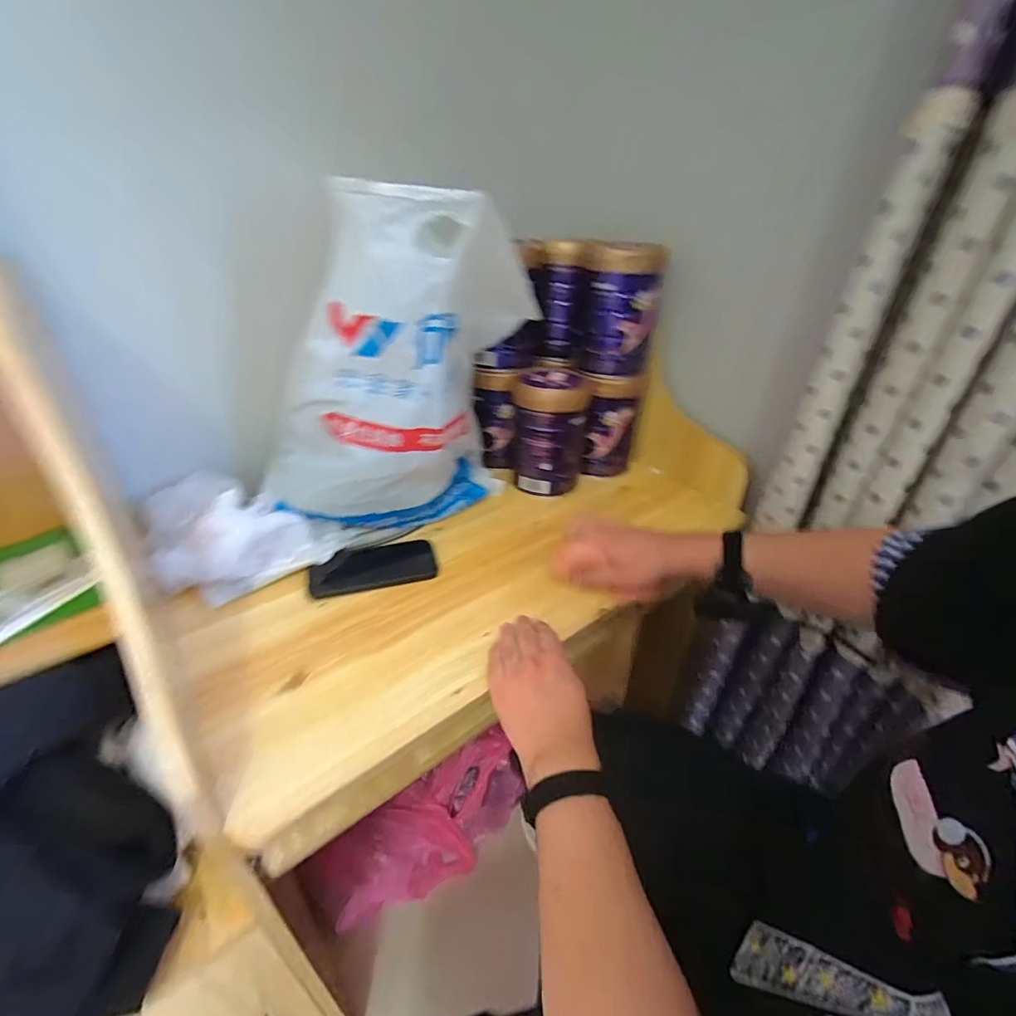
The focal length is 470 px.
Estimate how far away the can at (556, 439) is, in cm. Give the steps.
Opposite edges: (552, 365), (550, 497)
True size across the view ≈ 23.5 cm
Size in pixels = √((552 - 550)² + (497 - 365)²) = 132 px
Depth = focal length · true size / size in pixels = 470 · 23.5 / 132 = 83.7 cm
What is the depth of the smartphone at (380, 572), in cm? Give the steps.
Opposite edges: (308, 578), (436, 556)
True size across the view ≈ 18.2 cm
Size in pixels = √((436 - 308)² + (578 - 556)²) = 130 px
Depth = focal length · true size / size in pixels = 470 · 18.2 / 130 = 65.8 cm
